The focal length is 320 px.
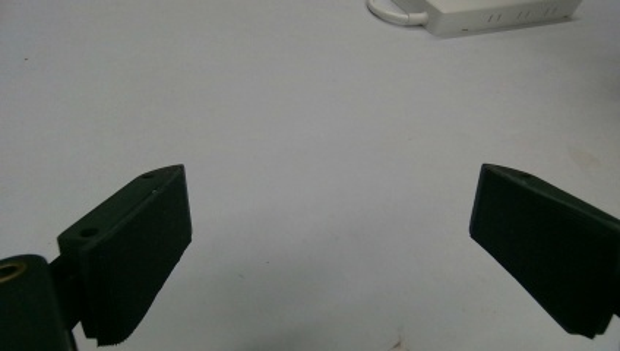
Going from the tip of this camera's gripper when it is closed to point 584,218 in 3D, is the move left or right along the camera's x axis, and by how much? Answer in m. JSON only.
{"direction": "right", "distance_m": 0.048}

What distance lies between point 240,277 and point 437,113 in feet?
0.62

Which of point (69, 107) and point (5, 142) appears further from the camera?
point (69, 107)

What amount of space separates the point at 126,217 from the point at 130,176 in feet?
0.42

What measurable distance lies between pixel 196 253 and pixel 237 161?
6.2cm

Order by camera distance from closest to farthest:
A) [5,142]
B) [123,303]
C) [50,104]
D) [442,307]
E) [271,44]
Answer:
[123,303] → [442,307] → [5,142] → [50,104] → [271,44]

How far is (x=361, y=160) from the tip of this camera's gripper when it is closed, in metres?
0.10

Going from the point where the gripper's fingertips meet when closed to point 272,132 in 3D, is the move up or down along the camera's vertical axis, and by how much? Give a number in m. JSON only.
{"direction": "up", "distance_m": 0.031}

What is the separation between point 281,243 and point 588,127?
267 mm

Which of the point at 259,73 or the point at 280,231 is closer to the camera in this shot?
the point at 280,231

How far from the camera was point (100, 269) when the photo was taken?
6.0 centimetres

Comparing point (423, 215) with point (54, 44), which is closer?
point (423, 215)

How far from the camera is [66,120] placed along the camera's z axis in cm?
19.9

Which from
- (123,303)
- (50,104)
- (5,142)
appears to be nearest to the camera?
(123,303)

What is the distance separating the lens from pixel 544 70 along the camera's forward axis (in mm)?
305

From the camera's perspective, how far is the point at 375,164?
8.07 inches

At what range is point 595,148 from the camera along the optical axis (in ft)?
0.79

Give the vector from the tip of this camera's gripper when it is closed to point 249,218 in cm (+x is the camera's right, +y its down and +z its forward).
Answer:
(-4.3, 2.1, 5.9)

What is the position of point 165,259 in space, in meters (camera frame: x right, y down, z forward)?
(-0.038, 0.022, 0.082)

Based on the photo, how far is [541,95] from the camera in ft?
0.91

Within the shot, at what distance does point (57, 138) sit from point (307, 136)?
153 millimetres

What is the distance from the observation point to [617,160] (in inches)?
9.22

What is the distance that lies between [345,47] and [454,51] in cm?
10.9

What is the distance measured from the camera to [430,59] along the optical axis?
0.29m

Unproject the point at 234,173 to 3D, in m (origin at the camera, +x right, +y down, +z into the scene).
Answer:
(-0.045, -0.001, 0.188)

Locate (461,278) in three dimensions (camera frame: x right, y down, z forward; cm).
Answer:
(7.8, 5.3, 16.3)

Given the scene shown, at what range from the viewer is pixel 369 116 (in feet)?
0.77
